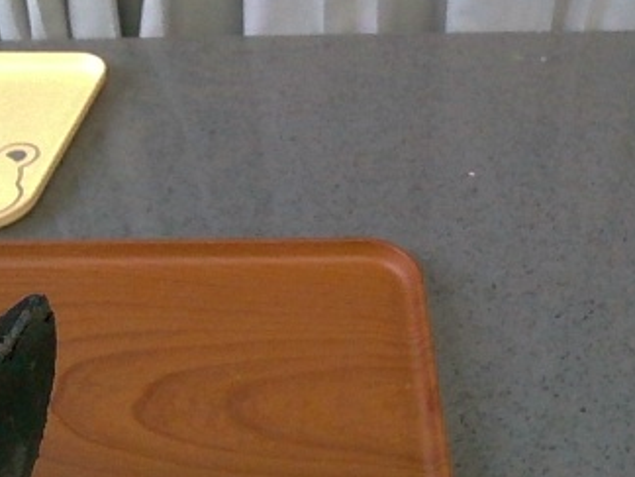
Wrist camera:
Along the approach vector, what's the offset from the TCP to the brown wood-grain tray at pixel (245, 450)?
A: 16 cm
B: 10 cm
A
does the gripper need to shift right to line up with the brown wood-grain tray at pixel (245, 450)
A: No
B: Yes
A
